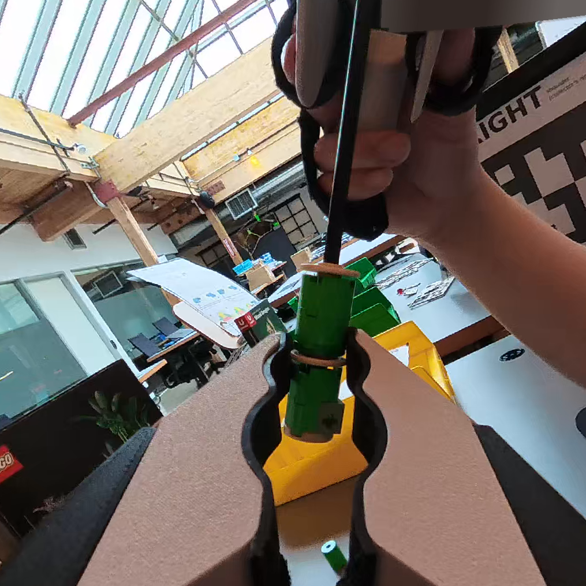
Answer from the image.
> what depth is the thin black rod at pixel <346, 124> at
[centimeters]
Around 13.4 cm
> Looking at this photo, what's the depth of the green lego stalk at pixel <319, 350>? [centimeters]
Around 13.0 cm
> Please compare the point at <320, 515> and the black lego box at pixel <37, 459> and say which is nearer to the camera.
The black lego box at pixel <37, 459>
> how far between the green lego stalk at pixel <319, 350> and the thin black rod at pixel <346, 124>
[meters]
Around 0.061 m
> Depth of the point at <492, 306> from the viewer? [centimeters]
Around 30.9 cm
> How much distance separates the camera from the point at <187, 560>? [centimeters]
Around 6.4 cm
